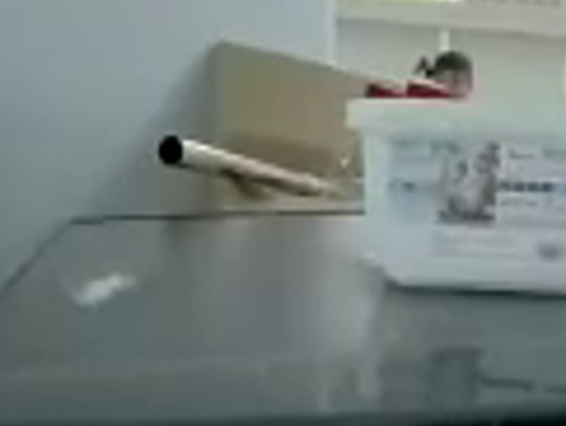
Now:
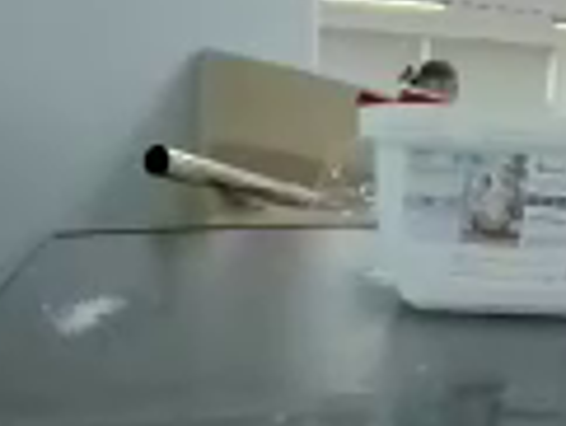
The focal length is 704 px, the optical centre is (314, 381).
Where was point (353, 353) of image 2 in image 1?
[344, 324]
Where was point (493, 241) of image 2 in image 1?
[469, 223]
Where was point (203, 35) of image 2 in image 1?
[220, 28]
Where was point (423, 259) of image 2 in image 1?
[406, 241]
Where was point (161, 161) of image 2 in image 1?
[175, 151]
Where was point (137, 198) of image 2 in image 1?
[152, 187]
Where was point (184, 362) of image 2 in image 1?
[185, 327]
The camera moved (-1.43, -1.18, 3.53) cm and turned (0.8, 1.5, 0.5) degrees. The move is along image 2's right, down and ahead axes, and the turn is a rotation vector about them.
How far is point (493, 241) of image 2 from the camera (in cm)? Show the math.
Match in image 1: (469, 223)
Lens distortion: small
Corrected for the turn = (469, 223) rotated by (-0.8, -1.5, -0.5) degrees = (448, 233)
Disparity in x = 448 - 493 = -45 px
Pixels from centre = 448 - 314 = 134 px
Depth = (focal length * move right - pixels from centre * move ahead) / disparity = (704 * (-1.43) - 134 * 3.53) / (-45) = (-1006.72 - 473.02) / (-45) = -1479.74 / (-45) = 32.9 cm
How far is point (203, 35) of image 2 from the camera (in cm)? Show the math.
Match in image 1: (220, 28)
Lens distortion: too large to triangulate
Estimated depth ~ 143.1 cm
